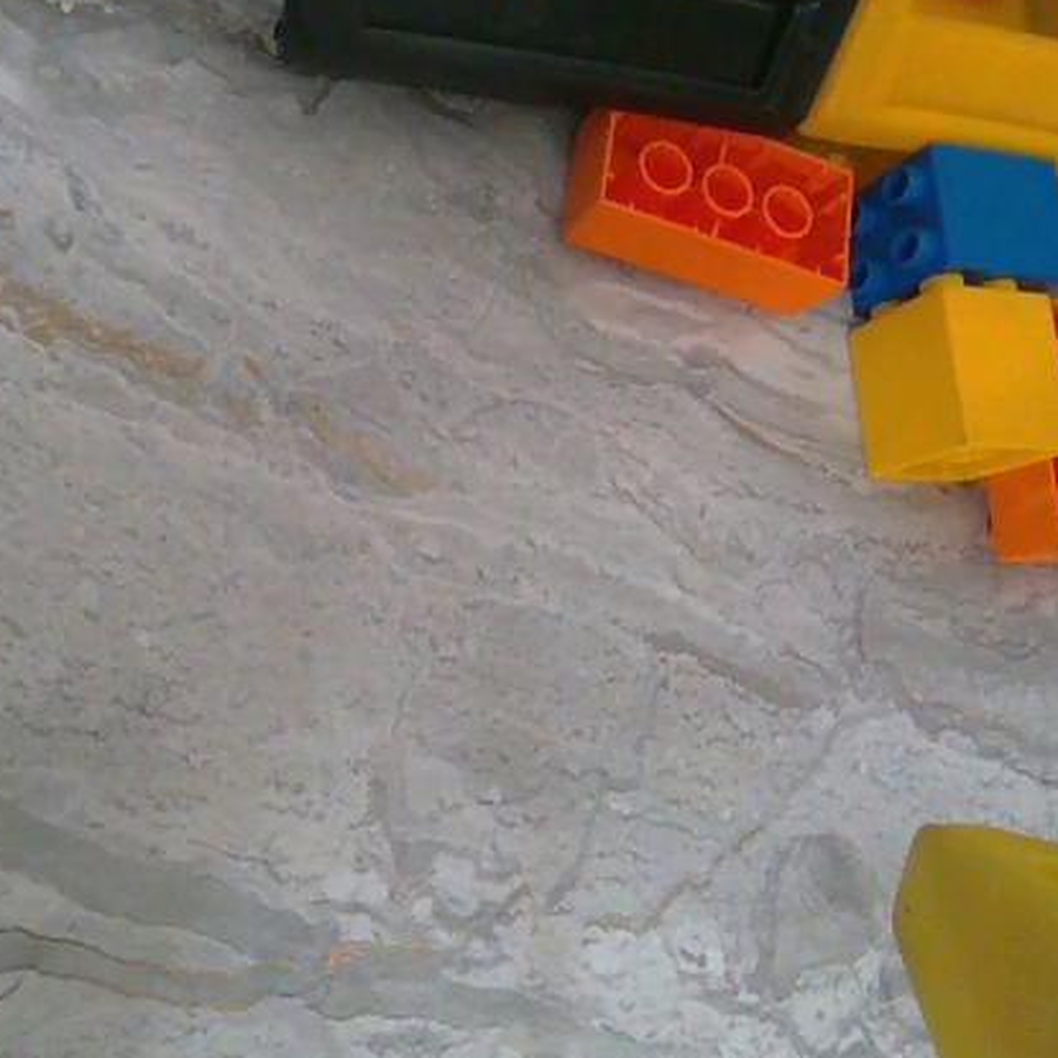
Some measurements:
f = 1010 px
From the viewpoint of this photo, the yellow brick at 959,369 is 22.2 centimetres away.
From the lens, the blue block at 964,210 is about 23.3 centimetres away.
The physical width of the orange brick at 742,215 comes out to 3.6 centimetres.
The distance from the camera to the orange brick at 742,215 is 23.1 centimetres.
